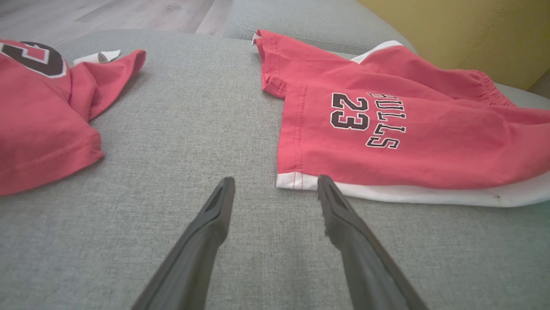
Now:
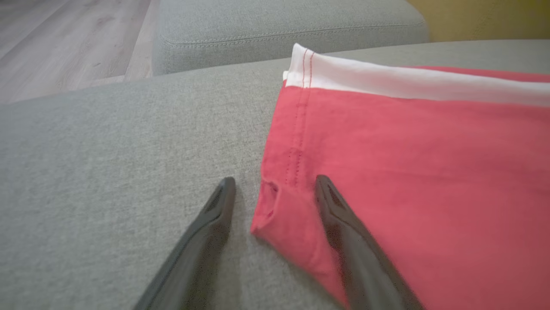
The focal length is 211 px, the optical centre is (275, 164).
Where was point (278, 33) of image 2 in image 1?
[311, 39]
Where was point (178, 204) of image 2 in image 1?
[256, 69]
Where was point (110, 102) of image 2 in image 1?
[219, 39]
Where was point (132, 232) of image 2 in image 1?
[239, 71]
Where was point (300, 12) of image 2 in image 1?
[329, 30]
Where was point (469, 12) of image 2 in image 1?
[450, 57]
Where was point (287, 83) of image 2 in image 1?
[308, 48]
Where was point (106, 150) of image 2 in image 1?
[224, 51]
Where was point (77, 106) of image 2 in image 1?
[202, 37]
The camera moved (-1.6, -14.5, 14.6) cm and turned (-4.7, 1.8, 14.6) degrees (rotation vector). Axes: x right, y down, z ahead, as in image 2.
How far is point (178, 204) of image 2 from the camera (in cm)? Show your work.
Match in image 1: (256, 69)
Lens distortion: small
With the camera's turn undone = (256, 69) rotated by (4.7, -1.8, -14.6) degrees = (222, 56)
Shift in y = 56 − 204 = -148 px
Pixels from centre = 56 − 164 = -108 px
Depth = (focal length × move down − pixels from centre × move ahead) / shift = (211 × (-14.5) − (-108) × 14.6) / (-148) = (-3059.5 − (-1576.8)) / (-148) = -1482.7 / (-148) = 10.0 cm
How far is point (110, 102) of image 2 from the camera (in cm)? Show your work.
Match in image 1: (219, 39)
Lens distortion: small
With the camera's turn undone = (219, 39) rotated by (4.7, -1.8, -14.6) degrees = (175, 34)
Shift in y = 34 − 102 = -68 px
Pixels from centre = 34 − 164 = -130 px
Depth = (focal length × move down − pixels from centre × move ahead) / shift = (211 × (-14.5) − (-130) × 14.6) / (-68) = (-3059.5 − (-1898)) / (-68) = -1161.5 / (-68) = 17.1 cm
